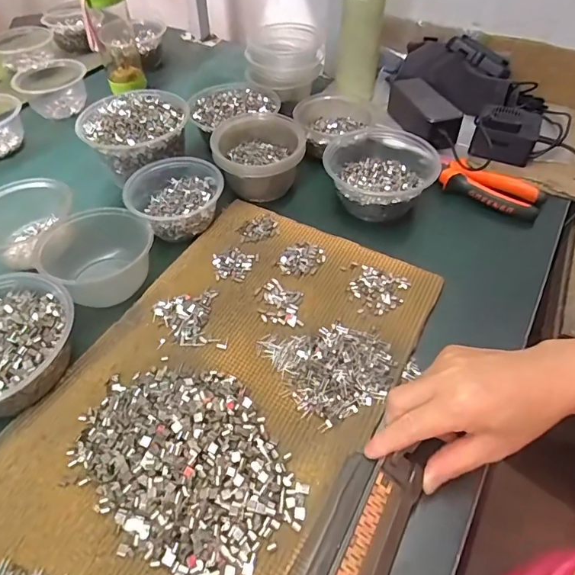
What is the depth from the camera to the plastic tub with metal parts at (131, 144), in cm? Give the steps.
Opposite edges: (95, 151), (186, 104)
True size across the view ≈ 14.0 cm
Size in pixels = √((186 - 95)² + (151 - 104)²) = 102 px
Focal length ≈ 440 px
Distance from the camera = focal length · true size / size in pixels = 440 · 14.0 / 102 = 60.4 cm
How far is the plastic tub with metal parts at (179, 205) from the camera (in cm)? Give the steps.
Opposite edges: (122, 192), (222, 192)
True size across the view ≈ 12.4 cm
Size in pixels = 222 - 122 = 100 px
Distance from the camera = focal length · true size / size in pixels = 440 · 12.4 / 100 = 54.6 cm
